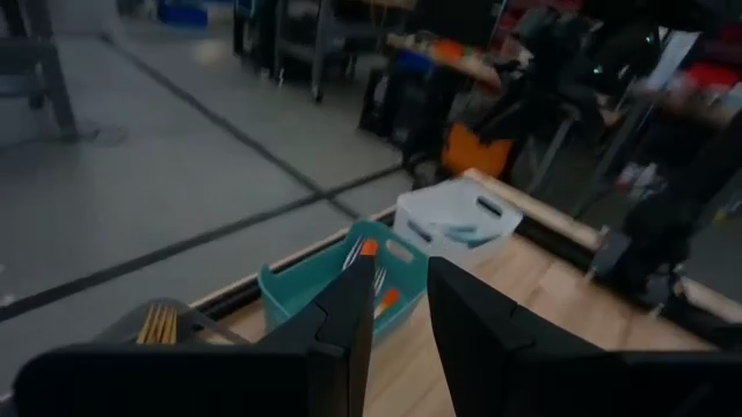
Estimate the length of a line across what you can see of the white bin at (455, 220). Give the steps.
Real size ≈ 17.4 cm
Edge pixels: (413, 192), (499, 249)
Apparent size = √((499 - 413)² + (249 - 192)²) = 103 px
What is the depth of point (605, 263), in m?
0.66
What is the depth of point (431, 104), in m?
3.08
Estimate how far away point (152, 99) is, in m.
3.02
